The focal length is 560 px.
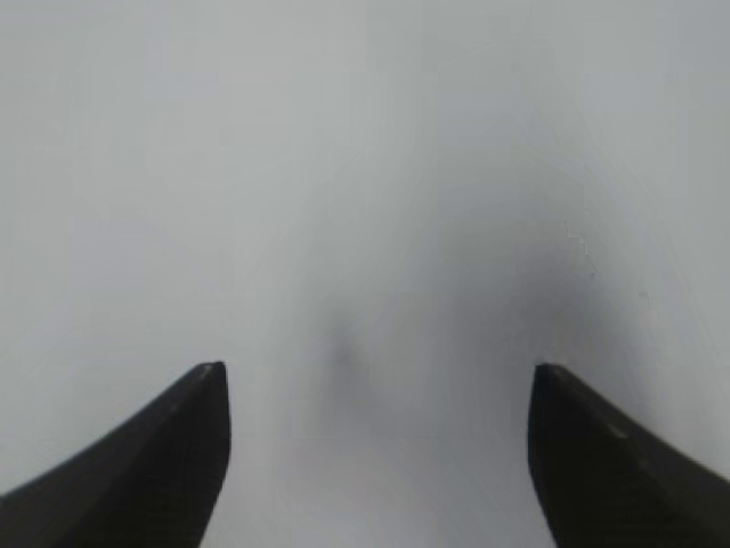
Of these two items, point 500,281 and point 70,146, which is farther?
point 70,146

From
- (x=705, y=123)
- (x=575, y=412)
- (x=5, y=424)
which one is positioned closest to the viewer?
(x=575, y=412)

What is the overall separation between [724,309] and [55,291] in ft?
0.79

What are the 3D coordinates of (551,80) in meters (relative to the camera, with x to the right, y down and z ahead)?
(0.060, -0.056, 0.181)

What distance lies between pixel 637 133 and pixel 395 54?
0.09 m

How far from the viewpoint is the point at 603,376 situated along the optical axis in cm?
16.0

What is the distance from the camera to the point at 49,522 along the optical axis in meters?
0.06

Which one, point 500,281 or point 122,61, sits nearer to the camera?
point 500,281

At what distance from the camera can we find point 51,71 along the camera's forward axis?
0.26 metres

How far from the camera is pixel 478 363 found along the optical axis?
172mm

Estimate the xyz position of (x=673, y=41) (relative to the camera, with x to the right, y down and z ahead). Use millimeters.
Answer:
(93, -65, 171)

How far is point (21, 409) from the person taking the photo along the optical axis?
228mm

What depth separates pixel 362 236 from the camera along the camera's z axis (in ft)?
0.63

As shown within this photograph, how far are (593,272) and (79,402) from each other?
0.19m

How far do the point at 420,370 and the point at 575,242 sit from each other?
0.201 ft

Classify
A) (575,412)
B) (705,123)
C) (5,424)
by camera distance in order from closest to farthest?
(575,412), (705,123), (5,424)

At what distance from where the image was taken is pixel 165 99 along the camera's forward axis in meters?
0.23

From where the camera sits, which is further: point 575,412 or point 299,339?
point 299,339

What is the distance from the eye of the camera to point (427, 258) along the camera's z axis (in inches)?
7.23

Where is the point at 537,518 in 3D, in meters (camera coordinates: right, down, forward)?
(0.049, 0.075, 0.161)

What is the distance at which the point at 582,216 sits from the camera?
0.17 metres

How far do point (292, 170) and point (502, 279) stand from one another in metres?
0.09

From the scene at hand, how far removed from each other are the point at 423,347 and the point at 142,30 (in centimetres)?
18.4
